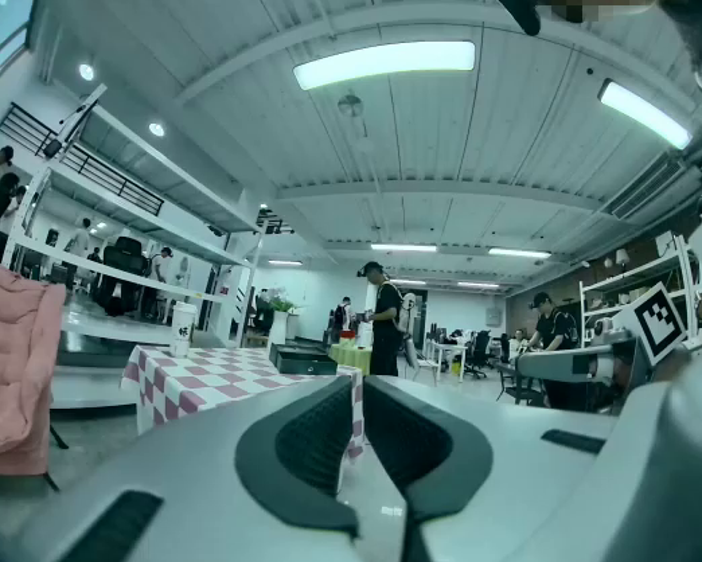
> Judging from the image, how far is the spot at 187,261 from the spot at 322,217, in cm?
Best guess: 324.7 cm.
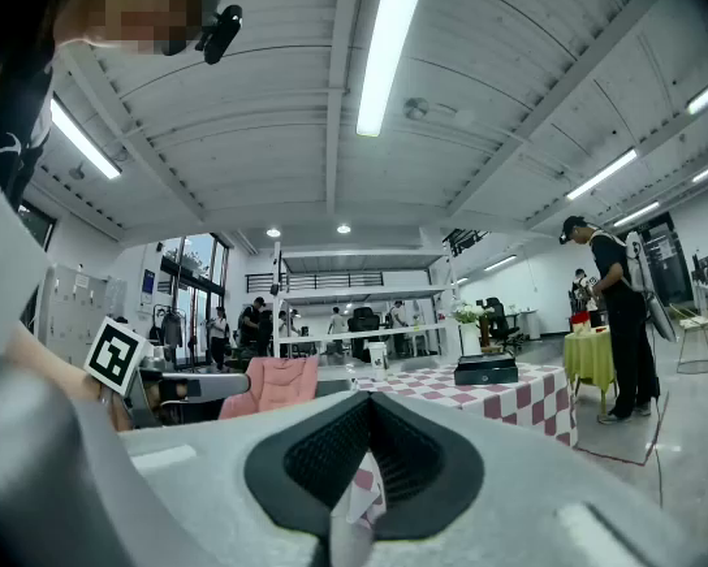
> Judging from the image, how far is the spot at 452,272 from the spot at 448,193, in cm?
Best guess: 136.4 cm.
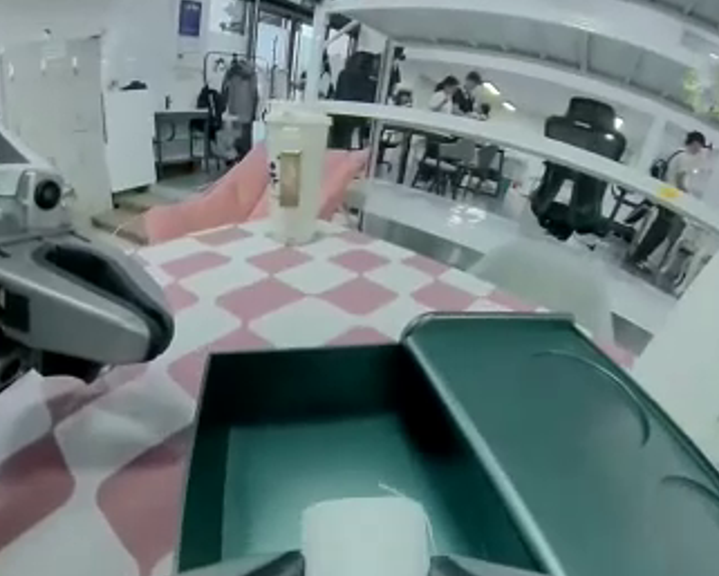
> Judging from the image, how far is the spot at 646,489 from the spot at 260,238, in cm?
Best guess: 53.7 cm.
